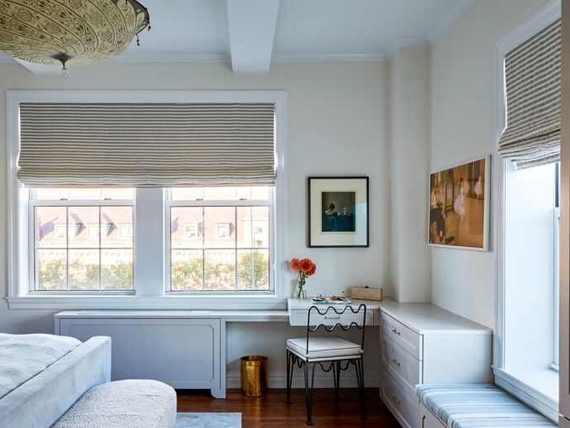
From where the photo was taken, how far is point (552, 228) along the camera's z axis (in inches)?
108

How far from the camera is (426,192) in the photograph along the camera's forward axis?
394 cm

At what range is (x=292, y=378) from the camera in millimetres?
4101

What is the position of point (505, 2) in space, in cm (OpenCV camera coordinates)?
(122, -117, 281)

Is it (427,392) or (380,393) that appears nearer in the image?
(427,392)

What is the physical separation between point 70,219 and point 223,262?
4.60ft

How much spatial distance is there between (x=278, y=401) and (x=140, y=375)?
3.74 feet

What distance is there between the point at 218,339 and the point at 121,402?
5.35 feet

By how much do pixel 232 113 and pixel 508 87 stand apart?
2.18 m

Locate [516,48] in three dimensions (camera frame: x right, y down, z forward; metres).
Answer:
(1.22, -0.87, 2.69)

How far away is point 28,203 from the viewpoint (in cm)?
414

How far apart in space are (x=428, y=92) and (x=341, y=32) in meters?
0.85

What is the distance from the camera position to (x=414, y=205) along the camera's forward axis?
12.9 feet

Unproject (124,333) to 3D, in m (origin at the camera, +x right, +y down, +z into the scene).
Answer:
(-1.30, 0.97, 3.83)

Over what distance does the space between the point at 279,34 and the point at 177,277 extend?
217 cm

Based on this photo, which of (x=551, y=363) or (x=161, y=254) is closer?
(x=551, y=363)

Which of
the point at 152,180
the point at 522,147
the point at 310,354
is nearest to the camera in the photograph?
the point at 522,147

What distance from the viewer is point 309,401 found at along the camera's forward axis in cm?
337

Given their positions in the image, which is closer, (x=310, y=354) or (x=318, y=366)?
(x=310, y=354)

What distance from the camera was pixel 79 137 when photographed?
4.06 metres

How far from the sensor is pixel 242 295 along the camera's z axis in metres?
4.17

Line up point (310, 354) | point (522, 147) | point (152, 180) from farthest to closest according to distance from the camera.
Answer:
point (152, 180) > point (310, 354) > point (522, 147)

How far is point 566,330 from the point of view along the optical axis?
1.47 meters
